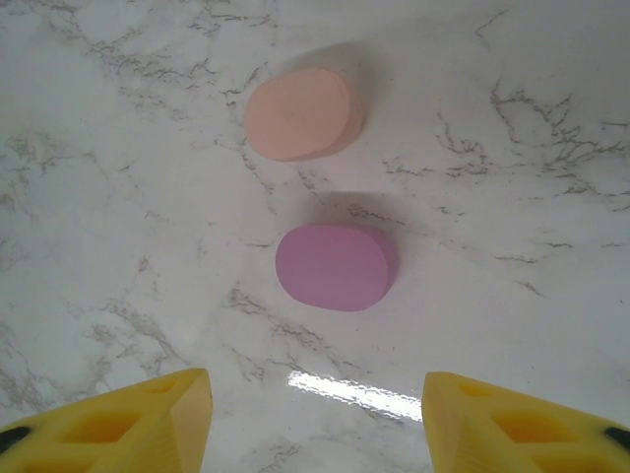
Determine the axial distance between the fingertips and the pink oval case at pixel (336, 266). Approximately 90 millimeters
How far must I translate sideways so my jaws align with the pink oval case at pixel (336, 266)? 9 millimeters to the right
